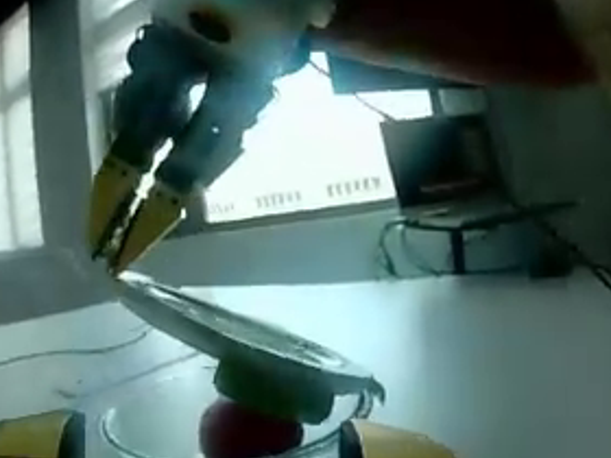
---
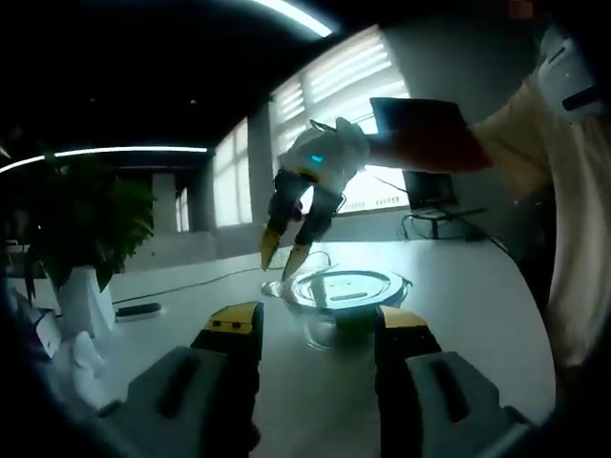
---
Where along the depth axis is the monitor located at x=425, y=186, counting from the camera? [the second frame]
3.2 feet
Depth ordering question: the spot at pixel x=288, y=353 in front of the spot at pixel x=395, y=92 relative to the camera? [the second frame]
yes
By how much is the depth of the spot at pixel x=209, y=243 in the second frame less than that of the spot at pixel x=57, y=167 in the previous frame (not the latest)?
4.2 feet
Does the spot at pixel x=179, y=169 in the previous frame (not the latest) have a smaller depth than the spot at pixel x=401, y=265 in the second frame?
yes
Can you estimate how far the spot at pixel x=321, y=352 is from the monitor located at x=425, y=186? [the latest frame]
3.4 feet
